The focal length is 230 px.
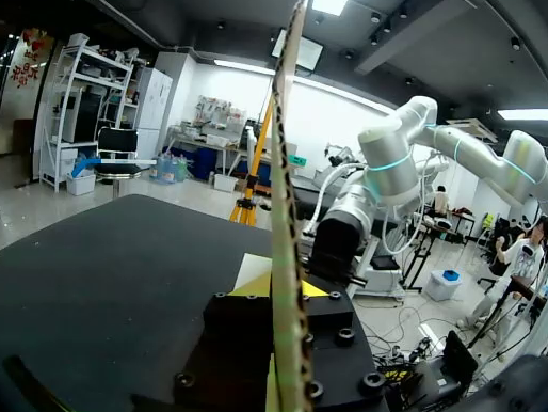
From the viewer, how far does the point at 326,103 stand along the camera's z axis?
4.396m

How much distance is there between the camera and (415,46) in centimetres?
249.1

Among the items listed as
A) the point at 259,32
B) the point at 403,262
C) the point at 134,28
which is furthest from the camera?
the point at 259,32

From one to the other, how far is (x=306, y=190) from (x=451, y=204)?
5273mm

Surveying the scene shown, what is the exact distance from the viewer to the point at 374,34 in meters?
2.576

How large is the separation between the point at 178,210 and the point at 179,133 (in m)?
4.150

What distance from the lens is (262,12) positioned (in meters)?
2.888

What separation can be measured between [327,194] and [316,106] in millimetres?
3452

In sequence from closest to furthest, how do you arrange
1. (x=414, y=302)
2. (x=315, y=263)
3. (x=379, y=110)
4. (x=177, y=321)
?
(x=177, y=321) < (x=315, y=263) < (x=414, y=302) < (x=379, y=110)

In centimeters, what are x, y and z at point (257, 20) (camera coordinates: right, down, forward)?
(-34.4, -352.8, 323.8)

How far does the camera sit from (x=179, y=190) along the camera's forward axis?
3.378 meters

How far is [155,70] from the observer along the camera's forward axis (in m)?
3.053

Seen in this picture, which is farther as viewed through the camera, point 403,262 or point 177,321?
point 403,262

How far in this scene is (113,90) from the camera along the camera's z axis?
2587mm

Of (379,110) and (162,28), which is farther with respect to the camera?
(379,110)

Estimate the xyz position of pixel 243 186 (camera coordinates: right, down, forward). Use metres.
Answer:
(-0.559, -0.361, 4.110)

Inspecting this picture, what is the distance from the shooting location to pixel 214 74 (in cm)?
435.7

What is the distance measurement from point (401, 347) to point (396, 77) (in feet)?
16.791

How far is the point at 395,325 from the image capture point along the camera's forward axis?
1407mm

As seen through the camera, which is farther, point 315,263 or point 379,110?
point 379,110

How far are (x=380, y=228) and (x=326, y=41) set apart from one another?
13.018 ft

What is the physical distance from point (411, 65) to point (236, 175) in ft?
13.833

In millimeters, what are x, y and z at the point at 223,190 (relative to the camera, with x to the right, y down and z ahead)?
(-916, -275, 3999)
